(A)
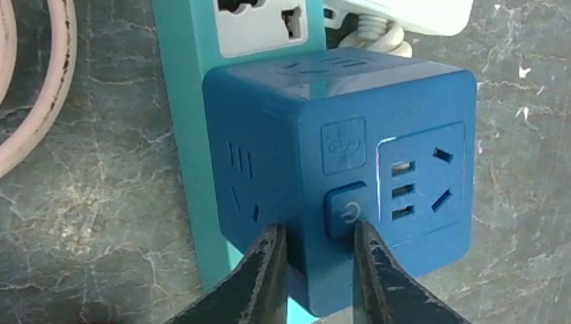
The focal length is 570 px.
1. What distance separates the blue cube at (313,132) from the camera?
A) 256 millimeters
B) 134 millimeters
B) 134 millimeters
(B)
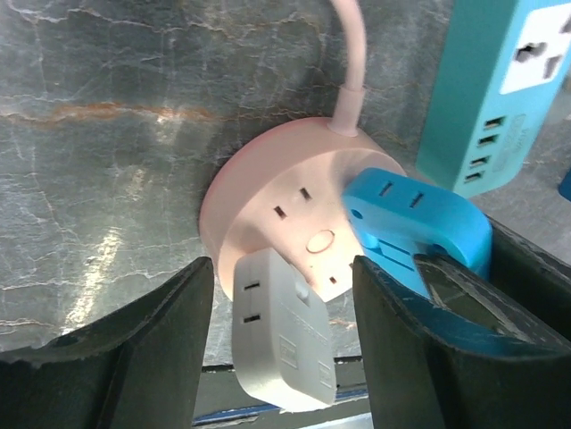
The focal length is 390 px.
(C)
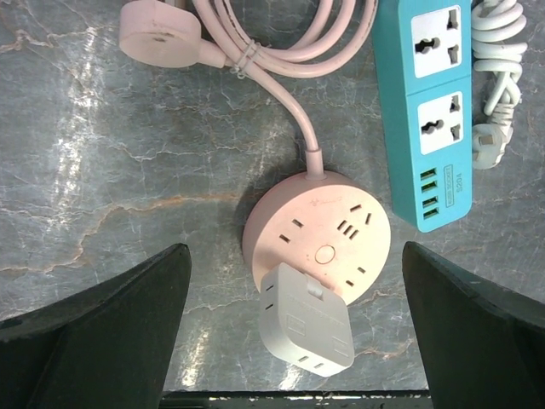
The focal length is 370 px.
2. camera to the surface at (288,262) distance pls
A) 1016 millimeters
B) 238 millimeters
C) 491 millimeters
B) 238 millimeters
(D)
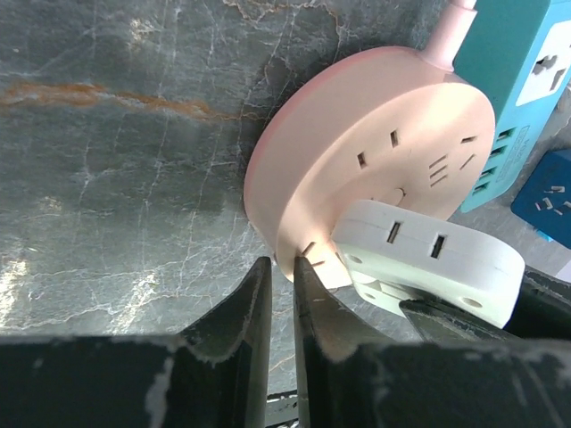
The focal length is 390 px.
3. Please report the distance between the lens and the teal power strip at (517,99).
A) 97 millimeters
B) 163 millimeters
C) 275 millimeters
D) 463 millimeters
B) 163 millimeters
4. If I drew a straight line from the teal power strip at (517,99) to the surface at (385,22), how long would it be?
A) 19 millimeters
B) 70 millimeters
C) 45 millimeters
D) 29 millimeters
B) 70 millimeters
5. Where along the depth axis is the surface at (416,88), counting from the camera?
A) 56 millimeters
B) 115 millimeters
B) 115 millimeters
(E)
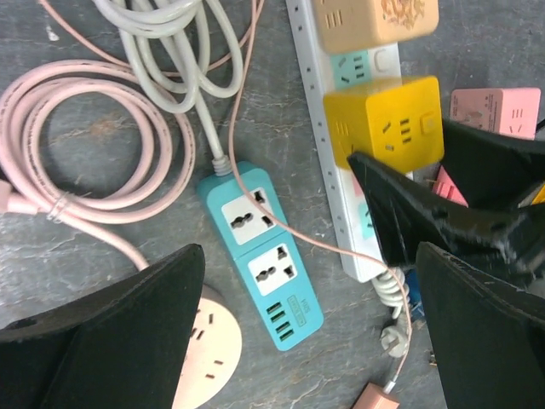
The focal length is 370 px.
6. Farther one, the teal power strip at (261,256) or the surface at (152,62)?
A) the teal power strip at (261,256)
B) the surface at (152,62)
A) the teal power strip at (261,256)
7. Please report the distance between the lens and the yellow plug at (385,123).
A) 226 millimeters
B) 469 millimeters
A) 226 millimeters
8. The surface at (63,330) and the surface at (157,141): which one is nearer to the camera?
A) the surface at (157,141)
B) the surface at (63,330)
B) the surface at (63,330)
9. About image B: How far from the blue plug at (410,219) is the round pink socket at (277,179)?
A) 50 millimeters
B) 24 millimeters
A) 50 millimeters
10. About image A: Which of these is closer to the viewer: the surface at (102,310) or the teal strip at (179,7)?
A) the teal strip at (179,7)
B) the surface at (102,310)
A) the teal strip at (179,7)
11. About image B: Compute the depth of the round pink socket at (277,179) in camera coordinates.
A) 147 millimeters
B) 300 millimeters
A) 147 millimeters
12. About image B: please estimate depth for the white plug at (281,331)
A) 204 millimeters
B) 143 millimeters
B) 143 millimeters
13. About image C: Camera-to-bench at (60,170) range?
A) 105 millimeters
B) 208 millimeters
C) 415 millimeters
B) 208 millimeters
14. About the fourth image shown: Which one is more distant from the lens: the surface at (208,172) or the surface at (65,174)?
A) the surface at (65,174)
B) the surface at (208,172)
B) the surface at (208,172)
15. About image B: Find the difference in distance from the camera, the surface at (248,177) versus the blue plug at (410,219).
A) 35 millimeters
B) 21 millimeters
B) 21 millimeters
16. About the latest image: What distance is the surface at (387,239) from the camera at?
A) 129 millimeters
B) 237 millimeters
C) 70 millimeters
B) 237 millimeters
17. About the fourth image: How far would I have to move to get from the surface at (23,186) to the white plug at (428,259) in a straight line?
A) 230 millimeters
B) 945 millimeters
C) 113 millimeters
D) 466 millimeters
C) 113 millimeters
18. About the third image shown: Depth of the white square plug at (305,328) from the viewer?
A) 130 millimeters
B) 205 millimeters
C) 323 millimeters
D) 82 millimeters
B) 205 millimeters
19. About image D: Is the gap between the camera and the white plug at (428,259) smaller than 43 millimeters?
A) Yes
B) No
B) No
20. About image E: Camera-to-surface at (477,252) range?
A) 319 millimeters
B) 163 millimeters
B) 163 millimeters
